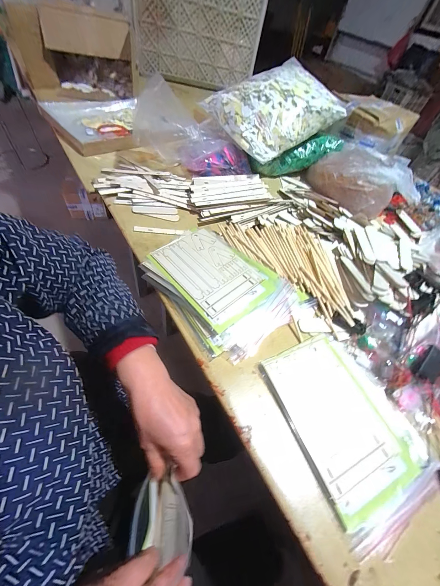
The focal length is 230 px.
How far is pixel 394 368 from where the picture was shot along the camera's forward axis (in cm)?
37.6

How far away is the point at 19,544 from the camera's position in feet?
0.509

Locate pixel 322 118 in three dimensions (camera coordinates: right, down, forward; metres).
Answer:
(0.290, -0.493, 0.643)

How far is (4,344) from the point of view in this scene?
166 mm

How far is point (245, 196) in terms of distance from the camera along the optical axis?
1.929 feet

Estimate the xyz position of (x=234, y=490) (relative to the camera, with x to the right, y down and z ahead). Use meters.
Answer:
(0.051, 0.681, 0.783)

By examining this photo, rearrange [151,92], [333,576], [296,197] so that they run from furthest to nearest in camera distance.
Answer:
[296,197], [151,92], [333,576]

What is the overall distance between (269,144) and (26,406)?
72.0 centimetres

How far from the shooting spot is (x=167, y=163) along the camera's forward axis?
28.01 inches

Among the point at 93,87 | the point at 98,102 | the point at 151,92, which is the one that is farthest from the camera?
the point at 93,87

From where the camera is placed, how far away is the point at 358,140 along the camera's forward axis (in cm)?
78.9

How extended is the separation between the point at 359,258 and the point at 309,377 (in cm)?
29.7

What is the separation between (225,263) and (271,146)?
0.413m

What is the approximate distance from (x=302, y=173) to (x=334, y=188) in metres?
0.179

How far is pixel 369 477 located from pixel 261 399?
0.528 ft

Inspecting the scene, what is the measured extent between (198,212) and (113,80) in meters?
0.922

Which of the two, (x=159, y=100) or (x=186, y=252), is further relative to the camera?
(x=159, y=100)

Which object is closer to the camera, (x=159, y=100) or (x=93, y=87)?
(x=159, y=100)

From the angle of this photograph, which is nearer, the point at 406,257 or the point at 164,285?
the point at 164,285

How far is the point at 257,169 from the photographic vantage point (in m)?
0.681

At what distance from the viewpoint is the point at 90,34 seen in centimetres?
82.1

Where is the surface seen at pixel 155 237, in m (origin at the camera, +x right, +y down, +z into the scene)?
(-0.143, -0.122, 0.502)

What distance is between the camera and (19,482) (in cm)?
16.3
